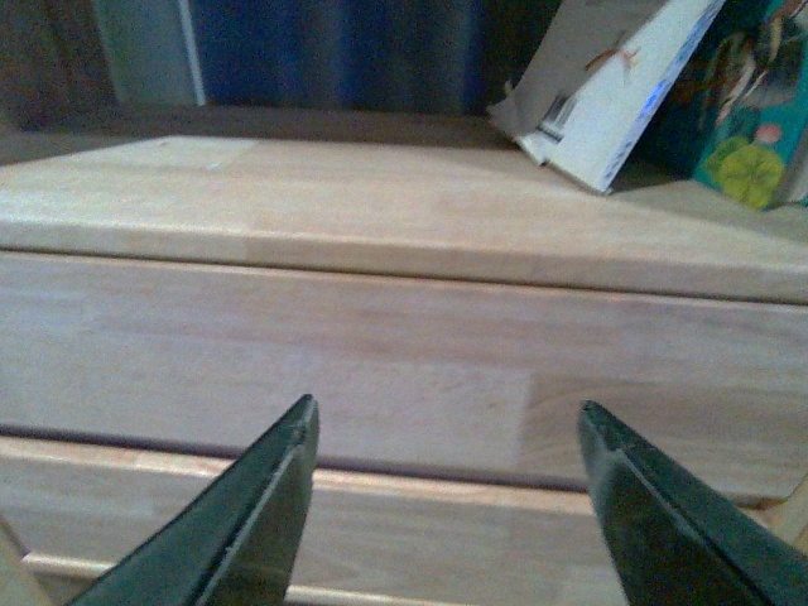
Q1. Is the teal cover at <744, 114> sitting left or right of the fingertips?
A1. right

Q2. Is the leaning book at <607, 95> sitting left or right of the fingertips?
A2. right

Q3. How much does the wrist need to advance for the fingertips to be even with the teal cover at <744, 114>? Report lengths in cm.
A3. 22.1

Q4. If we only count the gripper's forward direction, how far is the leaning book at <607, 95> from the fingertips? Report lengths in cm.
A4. 24.6

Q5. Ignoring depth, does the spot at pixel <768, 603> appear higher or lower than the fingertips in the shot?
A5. lower

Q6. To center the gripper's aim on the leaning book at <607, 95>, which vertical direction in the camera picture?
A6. up

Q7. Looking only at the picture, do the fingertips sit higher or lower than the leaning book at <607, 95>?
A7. lower

